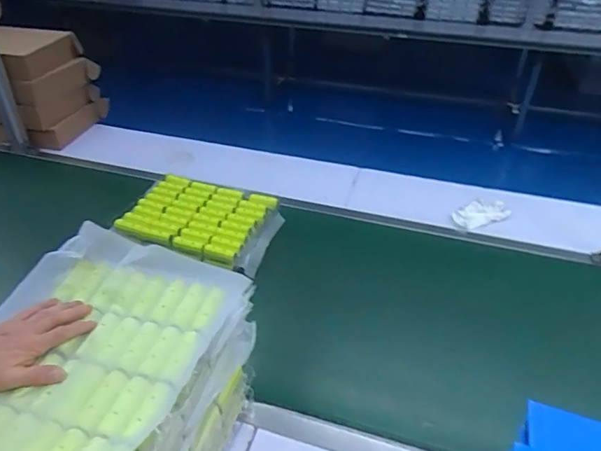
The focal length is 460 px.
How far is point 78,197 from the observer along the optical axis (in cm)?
162.2

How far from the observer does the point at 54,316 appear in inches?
24.29

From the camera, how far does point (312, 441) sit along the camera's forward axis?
30.72 inches

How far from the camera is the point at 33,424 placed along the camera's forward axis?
20.07 inches

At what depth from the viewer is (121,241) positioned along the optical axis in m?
0.720

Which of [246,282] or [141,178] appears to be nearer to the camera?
[246,282]

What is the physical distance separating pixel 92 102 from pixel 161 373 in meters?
1.489

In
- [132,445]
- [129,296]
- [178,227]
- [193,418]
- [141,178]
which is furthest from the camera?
[141,178]

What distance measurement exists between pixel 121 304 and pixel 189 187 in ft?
2.122

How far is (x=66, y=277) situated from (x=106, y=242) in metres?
0.077

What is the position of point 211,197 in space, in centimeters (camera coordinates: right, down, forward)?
(-23.9, -7.6, 123.9)

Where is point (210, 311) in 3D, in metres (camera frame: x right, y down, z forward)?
(-0.124, 0.117, 0.630)

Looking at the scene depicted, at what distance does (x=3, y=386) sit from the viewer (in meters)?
0.540

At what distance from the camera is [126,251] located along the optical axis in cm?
72.3

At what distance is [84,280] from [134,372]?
0.202 meters

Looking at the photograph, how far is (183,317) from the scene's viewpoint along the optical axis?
0.628 m

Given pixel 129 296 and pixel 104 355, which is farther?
pixel 129 296

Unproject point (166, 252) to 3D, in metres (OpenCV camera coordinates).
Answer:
(-0.209, 0.042, 0.718)

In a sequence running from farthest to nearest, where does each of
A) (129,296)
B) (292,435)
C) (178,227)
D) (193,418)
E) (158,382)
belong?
(178,227) → (292,435) → (129,296) → (193,418) → (158,382)

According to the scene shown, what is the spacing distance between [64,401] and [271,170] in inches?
46.44

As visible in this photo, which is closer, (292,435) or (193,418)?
(193,418)

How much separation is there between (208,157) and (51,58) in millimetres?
608

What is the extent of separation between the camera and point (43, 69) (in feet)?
5.026
